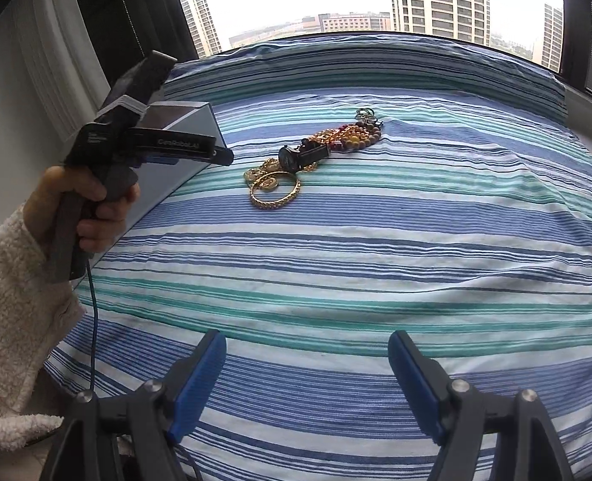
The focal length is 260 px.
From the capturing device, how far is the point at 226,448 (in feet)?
0.502

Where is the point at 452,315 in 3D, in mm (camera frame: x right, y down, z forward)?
(134, 63, 188)

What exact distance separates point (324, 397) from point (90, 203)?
0.251m

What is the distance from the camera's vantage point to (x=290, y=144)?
40.6 cm

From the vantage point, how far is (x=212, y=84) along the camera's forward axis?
0.629 meters

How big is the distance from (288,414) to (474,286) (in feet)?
0.646

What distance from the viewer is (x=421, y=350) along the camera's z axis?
17.7 cm

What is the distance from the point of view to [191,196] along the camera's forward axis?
1.219ft

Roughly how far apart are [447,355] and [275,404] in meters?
0.144

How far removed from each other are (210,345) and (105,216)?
173 mm

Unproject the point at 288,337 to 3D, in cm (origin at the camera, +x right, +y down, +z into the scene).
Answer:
(-0.6, 8.1, 20.9)

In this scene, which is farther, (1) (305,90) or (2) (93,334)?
(1) (305,90)

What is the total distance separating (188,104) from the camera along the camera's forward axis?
1.264 ft

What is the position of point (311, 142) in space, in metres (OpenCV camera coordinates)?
(0.021, -0.137, 0.349)

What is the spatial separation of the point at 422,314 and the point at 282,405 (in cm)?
13.7

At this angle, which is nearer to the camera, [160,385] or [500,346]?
[160,385]

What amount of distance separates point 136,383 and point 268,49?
29.28 inches

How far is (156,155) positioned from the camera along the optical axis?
0.597 ft

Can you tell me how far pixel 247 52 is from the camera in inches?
22.71

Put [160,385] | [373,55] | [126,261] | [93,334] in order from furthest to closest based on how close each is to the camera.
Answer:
[373,55] → [126,261] → [93,334] → [160,385]

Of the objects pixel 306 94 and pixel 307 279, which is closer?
pixel 307 279

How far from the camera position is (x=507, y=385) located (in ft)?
0.441

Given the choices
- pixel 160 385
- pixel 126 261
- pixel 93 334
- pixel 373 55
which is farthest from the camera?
pixel 373 55
